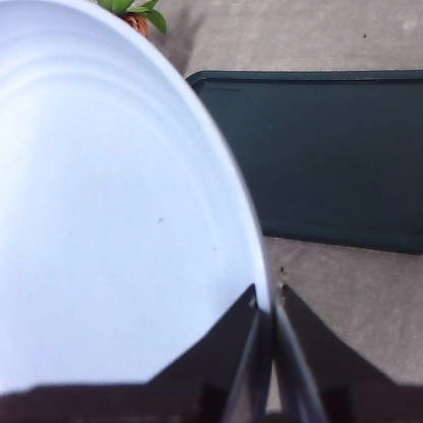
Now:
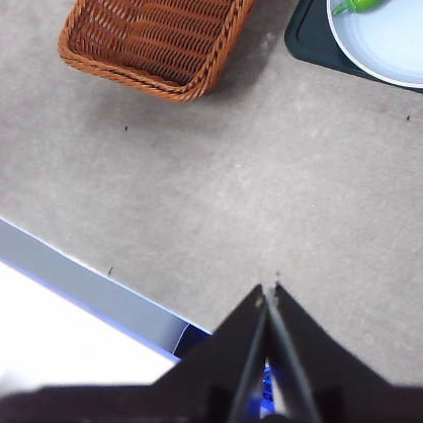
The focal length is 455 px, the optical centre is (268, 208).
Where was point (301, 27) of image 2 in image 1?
hidden
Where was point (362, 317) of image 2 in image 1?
out of view
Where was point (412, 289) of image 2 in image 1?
out of view
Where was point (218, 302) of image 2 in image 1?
out of view
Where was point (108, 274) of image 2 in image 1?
out of view
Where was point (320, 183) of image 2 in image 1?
hidden
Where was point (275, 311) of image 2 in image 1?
on the gripper
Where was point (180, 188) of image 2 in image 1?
hidden
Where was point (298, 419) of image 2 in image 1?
on the gripper
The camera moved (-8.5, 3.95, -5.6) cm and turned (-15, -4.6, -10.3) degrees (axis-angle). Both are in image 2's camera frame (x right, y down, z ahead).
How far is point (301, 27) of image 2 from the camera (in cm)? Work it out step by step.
In image 1: hidden, so can't triangulate
Estimated depth ~ 46.8 cm
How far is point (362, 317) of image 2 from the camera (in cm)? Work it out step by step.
In image 1: out of view, so can't triangulate
Estimated depth ~ 38.8 cm
